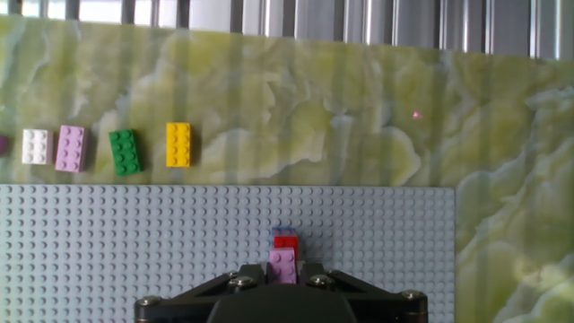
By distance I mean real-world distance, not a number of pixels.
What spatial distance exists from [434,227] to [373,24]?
0.544 feet

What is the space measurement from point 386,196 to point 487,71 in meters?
0.13

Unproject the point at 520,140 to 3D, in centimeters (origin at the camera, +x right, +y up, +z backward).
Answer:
(18.5, 1.4, -32.7)

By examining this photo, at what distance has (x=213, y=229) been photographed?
301 millimetres

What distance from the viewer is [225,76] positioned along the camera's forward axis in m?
0.31

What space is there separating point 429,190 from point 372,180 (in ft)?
0.15

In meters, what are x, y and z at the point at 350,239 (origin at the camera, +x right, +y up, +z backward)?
(0.046, -0.062, -0.310)

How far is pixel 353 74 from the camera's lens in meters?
0.32

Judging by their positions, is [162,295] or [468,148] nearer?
[162,295]

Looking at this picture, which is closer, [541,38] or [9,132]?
[9,132]

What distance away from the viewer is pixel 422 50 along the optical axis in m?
0.32

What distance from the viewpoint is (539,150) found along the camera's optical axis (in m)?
0.33

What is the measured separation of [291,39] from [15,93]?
0.20 m

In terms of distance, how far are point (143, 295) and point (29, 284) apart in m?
0.08

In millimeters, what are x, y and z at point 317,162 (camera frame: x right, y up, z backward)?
(21, -4, -311)

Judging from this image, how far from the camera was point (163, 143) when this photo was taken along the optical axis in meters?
0.30

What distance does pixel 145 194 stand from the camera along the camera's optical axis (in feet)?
0.97

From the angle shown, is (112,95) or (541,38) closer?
(112,95)

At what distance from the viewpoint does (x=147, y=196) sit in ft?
0.97

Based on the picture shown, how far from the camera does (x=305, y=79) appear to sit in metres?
0.31

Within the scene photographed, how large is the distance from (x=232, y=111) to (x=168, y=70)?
0.184 feet
